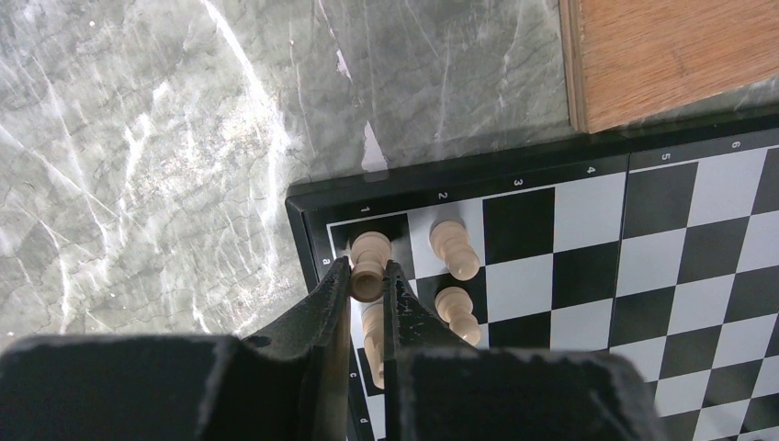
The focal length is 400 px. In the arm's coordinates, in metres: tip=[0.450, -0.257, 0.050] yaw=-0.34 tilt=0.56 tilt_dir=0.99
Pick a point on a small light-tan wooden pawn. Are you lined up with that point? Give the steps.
Small light-tan wooden pawn: pixel (450, 241)
Spot straight below the gripper: (364, 236)
Error right in the picture ≈ 0.031 m
Error up in the picture ≈ 0.008 m
Picture right, in the arm's axes = (cos(yaw), sin(yaw)) = (cos(-0.34), sin(-0.34)) = (0.943, -0.333)
Picture up, in the arm's axes = (-sin(yaw), cos(yaw)) = (0.333, 0.943)
Move = error right · picture right + error up · picture up = 0.031 · (0.943, -0.333) + 0.008 · (0.333, 0.943) = (0.032, -0.003) m
Goal = tip + move = (0.450, -0.257) + (0.032, -0.003) = (0.482, -0.260) m
Distance to move = √(0.032² + (-0.003)²) = 0.032 m
Lined up (within 0.02 m)? 0.032 ≥ 0.02, so no
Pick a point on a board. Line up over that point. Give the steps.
Board: pixel (623, 233)
Spot straight below the gripper: (364, 236)
Error right in the picture ≈ 0.116 m
Error up in the picture ≈ 0.003 m
Picture right, in the arm's axes = (cos(yaw), sin(yaw)) = (cos(-0.34), sin(-0.34)) = (0.943, -0.333)
Picture up, in the arm's axes = (-sin(yaw), cos(yaw)) = (0.333, 0.943)
Move = error right · picture right + error up · picture up = 0.116 · (0.943, -0.333) + 0.003 · (0.333, 0.943) = (0.110, -0.036) m
Goal = tip + move = (0.450, -0.257) + (0.110, -0.036) = (0.560, -0.293) m
Distance to move = √(0.110² + (-0.036)²) = 0.116 m
Lined up before moving (within 0.02 m)? 0.116 ≥ 0.02, so no
